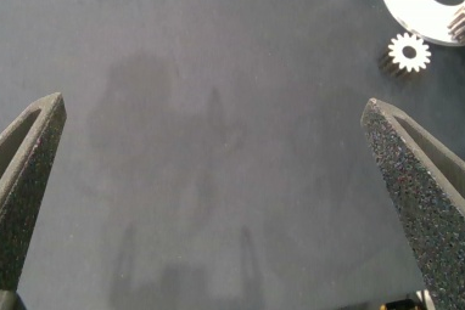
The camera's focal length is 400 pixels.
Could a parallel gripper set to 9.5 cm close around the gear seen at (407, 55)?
Yes

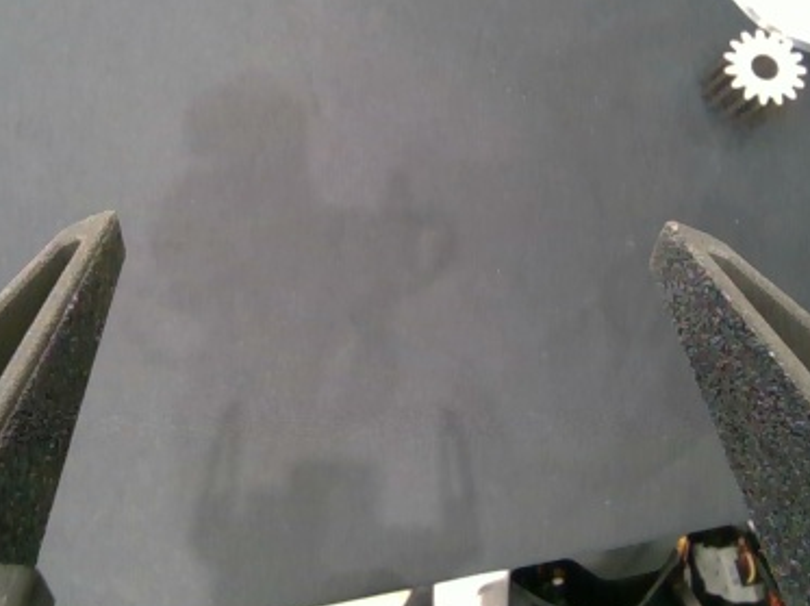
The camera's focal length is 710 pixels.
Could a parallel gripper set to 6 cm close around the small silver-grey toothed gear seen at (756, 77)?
Yes

